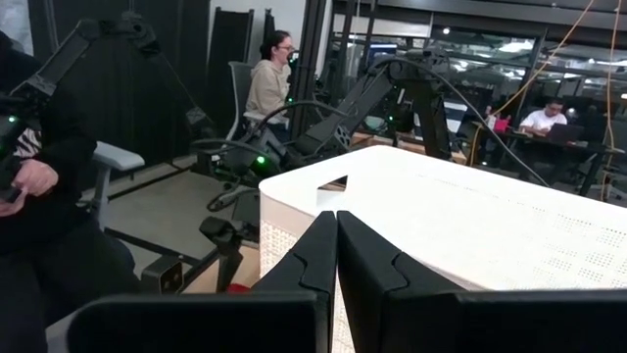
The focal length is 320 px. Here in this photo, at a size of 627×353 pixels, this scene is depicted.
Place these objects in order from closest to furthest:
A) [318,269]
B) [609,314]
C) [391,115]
1. [609,314]
2. [318,269]
3. [391,115]

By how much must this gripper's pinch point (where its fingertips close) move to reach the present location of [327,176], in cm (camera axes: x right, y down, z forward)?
(0.6, -1.9, 25.5)

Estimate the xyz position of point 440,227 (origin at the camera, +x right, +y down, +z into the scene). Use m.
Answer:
(0.168, 0.067, 0.419)

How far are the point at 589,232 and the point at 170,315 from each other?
456 millimetres

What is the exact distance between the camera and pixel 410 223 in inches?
17.08

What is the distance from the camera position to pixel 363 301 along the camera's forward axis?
76mm

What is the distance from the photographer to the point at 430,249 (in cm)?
42.5

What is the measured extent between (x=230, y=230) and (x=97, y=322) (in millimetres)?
438

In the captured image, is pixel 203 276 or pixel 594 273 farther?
pixel 203 276

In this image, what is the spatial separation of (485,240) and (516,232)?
1.42 inches

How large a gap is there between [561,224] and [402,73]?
1.007 feet

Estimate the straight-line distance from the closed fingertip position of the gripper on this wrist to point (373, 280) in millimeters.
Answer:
43

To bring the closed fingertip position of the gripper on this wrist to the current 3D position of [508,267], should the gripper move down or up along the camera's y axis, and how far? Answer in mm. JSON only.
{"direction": "down", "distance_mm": 91}

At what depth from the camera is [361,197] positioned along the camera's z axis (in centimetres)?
43.4

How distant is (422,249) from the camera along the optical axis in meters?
0.428

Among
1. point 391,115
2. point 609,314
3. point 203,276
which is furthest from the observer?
point 391,115

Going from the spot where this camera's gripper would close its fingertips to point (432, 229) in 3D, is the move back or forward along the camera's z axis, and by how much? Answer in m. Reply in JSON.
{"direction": "forward", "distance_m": 0.314}

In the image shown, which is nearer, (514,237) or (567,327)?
(567,327)

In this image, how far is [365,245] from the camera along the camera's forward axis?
7.9 centimetres

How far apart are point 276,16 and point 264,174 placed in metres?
3.491

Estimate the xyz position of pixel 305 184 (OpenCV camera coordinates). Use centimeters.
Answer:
(-0.8, 0.8, 33.7)

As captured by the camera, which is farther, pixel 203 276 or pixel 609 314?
pixel 203 276

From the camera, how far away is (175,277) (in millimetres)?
413

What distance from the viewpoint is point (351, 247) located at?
3.25 inches

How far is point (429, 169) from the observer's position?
420 millimetres

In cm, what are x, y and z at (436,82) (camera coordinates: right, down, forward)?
(20.9, -16.0, 53.9)
